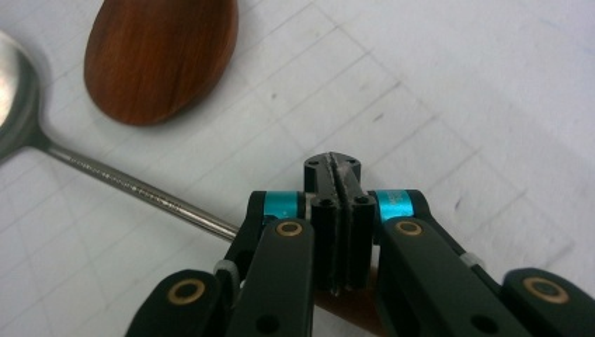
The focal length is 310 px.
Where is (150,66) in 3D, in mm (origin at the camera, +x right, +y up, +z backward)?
(-66, 45, -136)

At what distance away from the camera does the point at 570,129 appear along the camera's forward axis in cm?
10.5

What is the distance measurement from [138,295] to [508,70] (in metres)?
0.164

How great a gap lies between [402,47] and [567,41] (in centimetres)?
6.0

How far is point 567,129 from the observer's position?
10.5 centimetres

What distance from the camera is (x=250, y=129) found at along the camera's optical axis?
0.127 m

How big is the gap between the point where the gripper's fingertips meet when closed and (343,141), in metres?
0.020

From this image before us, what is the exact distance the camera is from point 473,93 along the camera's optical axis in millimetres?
115

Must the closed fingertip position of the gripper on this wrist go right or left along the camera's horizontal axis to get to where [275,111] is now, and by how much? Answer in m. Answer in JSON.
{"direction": "left", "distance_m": 0.018}

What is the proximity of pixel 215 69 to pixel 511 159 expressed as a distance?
0.114m

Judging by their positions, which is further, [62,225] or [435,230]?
[62,225]

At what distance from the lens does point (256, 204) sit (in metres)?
0.081

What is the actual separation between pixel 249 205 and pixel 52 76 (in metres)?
0.150

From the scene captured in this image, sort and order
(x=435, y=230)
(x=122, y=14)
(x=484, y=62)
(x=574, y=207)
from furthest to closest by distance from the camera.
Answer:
(x=122, y=14) → (x=484, y=62) → (x=574, y=207) → (x=435, y=230)

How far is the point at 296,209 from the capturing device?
7.9 centimetres

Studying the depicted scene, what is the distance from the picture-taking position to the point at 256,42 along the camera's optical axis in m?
0.141

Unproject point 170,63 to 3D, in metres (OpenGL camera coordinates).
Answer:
(-0.056, 0.046, -0.134)

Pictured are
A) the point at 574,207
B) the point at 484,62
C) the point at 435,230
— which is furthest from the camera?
the point at 484,62

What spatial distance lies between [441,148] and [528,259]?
4.4 centimetres

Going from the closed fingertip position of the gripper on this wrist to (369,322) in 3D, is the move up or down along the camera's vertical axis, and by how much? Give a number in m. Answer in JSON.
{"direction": "down", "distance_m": 0.035}

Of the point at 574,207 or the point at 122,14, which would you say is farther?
the point at 122,14

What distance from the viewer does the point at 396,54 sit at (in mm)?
126

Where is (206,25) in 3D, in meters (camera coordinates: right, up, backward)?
(-0.039, 0.061, -0.130)

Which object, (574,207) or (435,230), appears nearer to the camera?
(435,230)

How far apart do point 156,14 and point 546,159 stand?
17.0 cm

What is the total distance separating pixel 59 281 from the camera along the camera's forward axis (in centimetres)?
12.2

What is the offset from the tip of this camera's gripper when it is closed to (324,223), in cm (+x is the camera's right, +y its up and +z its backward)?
(-0.2, -0.7, 3.9)
